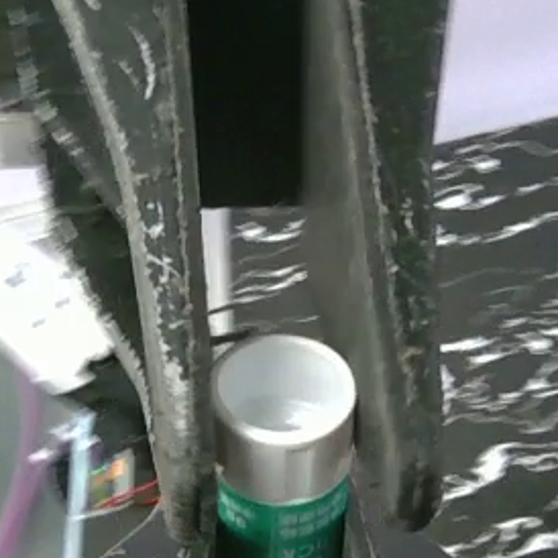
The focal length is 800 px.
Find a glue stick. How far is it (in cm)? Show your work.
Location: (284, 534)
Edges: (218, 524), (345, 524)
Apparent span = 345 - 218 = 127 px
True span ≈ 1.7 cm
Distance = focal length × true span / apparent span = 800 × 1.7 / 127 = 10.7 cm
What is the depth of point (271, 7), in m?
0.130
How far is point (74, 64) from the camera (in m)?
0.126
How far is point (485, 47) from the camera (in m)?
0.690
